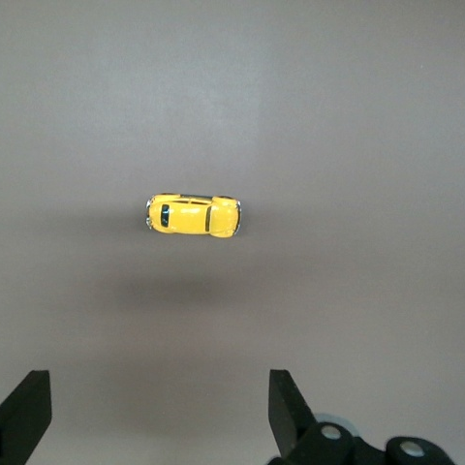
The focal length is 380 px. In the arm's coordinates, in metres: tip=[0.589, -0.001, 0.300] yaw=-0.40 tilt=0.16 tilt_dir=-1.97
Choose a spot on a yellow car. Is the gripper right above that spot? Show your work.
Yellow car: at (182, 213)
Where the gripper would land: (175, 230)
Offset right in the picture ~ 0.009 m
Offset up in the picture ~ 0.020 m
Picture right, in the arm's axes = (cos(yaw), sin(yaw)) = (cos(-0.40), sin(-0.40)) = (0.921, -0.389)
Picture up, in the arm's axes = (-sin(yaw), cos(yaw)) = (0.389, 0.921)
Move = offset right * picture right + offset up * picture up = 0.009 * (0.921, -0.389) + 0.020 * (0.389, 0.921) = (0.016, 0.015) m
New position = tip + move = (0.589, -0.001) + (0.016, 0.015) = (0.605, 0.014) m
Length of the move = sqrt(0.016**2 + 0.015**2) = 0.022 m
Lined up (within 0.02 m)? 0.022 >= 0.02, so no
